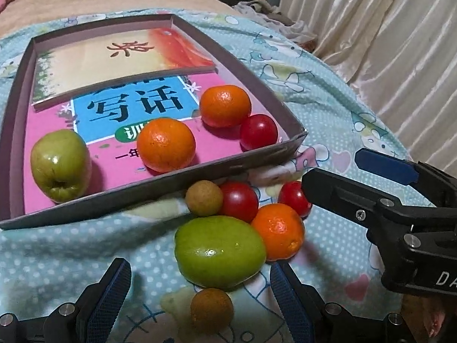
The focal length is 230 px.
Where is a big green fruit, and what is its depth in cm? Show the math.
Position in the image: (218, 252)
Opposite edges: (174, 252), (265, 252)
Size in the image = 265 − 174 = 91 px
Physical size ≈ 5.2 cm
Depth = focal length × physical size / size in the image = 230 × 5.2 / 91 = 13.1 cm
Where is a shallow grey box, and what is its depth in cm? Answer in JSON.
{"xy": [8, 162], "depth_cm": 12.0}
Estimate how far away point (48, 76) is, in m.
0.18
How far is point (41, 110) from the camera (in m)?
0.17
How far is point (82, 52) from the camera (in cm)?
21.1
